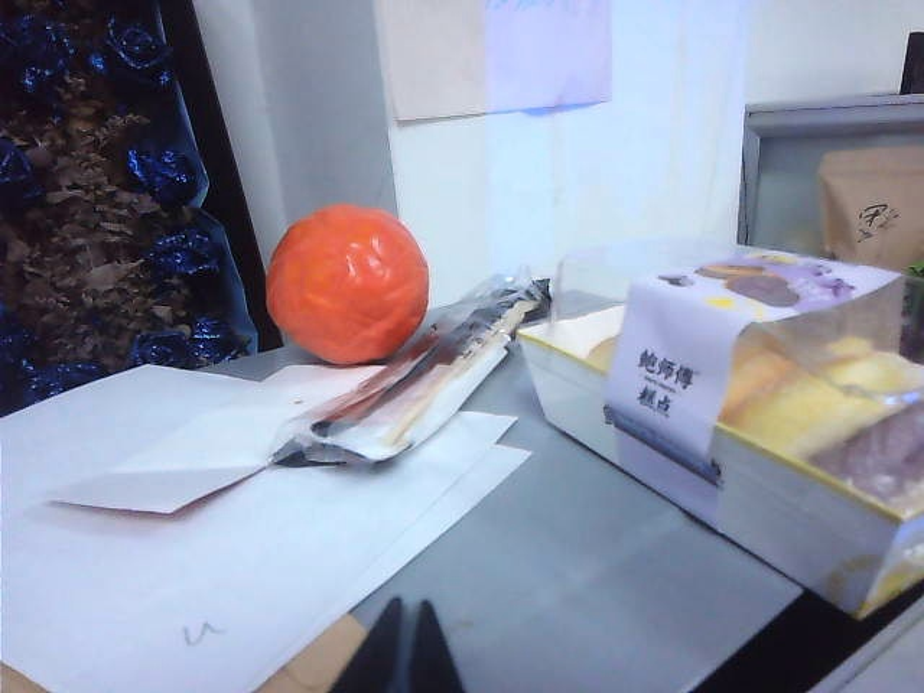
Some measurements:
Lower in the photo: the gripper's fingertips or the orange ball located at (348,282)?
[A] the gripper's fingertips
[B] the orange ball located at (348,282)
A
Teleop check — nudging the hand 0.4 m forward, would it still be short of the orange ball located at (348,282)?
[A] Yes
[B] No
B
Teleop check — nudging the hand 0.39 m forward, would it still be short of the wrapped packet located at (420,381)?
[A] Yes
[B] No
B
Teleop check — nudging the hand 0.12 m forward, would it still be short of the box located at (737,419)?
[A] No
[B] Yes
A
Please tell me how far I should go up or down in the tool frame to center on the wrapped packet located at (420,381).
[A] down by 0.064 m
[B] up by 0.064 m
A
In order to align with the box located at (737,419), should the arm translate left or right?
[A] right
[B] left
A
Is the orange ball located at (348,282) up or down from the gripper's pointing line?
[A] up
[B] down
B
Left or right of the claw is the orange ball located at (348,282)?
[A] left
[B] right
A
